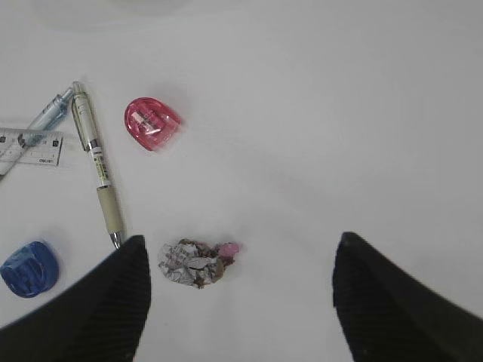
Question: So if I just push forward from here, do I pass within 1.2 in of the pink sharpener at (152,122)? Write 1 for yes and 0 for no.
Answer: 0

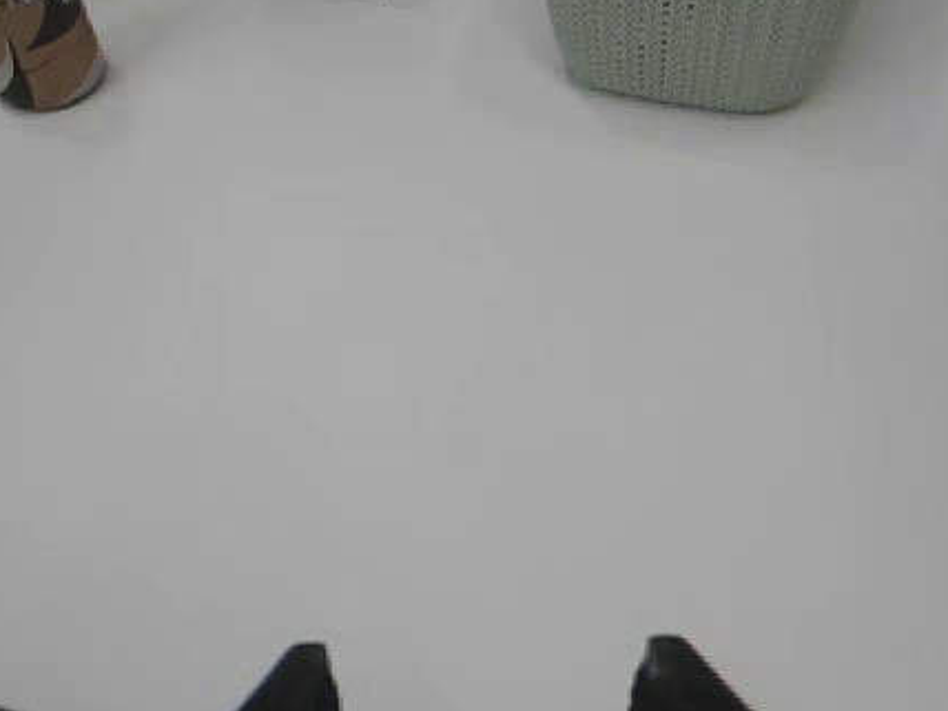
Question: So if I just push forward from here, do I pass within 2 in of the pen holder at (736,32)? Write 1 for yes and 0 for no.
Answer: 0

